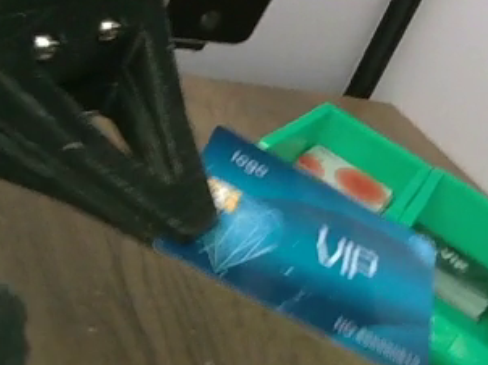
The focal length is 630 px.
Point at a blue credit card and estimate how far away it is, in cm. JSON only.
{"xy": [293, 244], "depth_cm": 18.2}
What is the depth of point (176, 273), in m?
0.440
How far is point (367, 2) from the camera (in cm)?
90.8
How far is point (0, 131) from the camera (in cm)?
16.8
